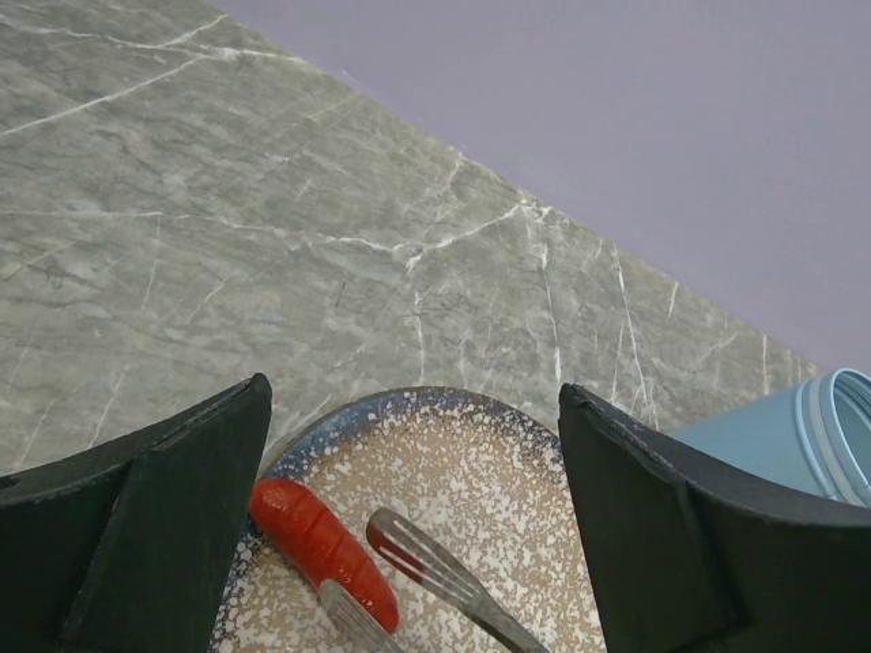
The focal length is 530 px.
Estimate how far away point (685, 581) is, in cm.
7.5
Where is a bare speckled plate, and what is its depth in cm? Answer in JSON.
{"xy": [470, 468], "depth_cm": 33.5}
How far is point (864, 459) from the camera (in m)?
0.36
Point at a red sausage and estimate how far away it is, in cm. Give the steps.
Pixel: (289, 513)
Endpoints: (306, 575), (349, 533)
Span in the image = sqrt((349 - 306)^2 + (575 - 533)^2) = 60 px
Physical span ≈ 2.6 cm
Distance = focal length * physical span / span in the image = 530 * 2.6 / 60 = 23.0 cm
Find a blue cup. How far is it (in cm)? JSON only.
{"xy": [803, 436], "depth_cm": 30.5}
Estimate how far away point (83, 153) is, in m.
0.31
